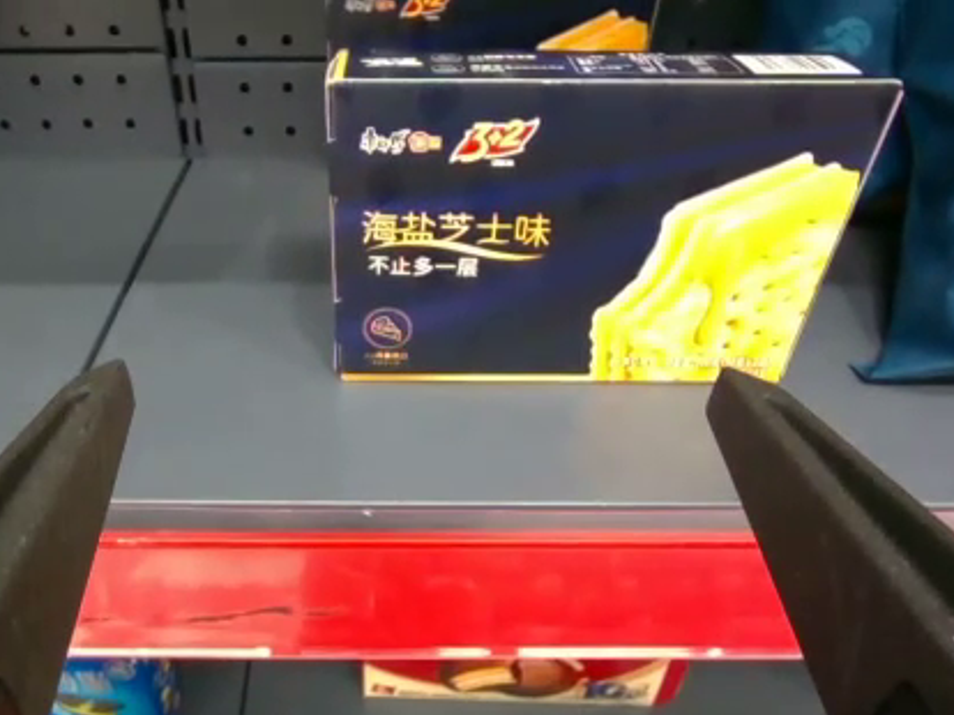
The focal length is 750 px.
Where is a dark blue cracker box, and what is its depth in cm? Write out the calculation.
Position in the image: (593, 201)
Endpoints: (331, 215), (845, 219)
Span in the image = sqrt((845 - 331)**2 + (219 - 215)**2) = 514 px
Real span ~ 16.2 cm
Distance = focal length * real span / span in the image = 750 * 16.2 / 514 = 23.6 cm
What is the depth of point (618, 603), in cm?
23.1
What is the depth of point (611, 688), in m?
0.64
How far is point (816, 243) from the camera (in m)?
0.24
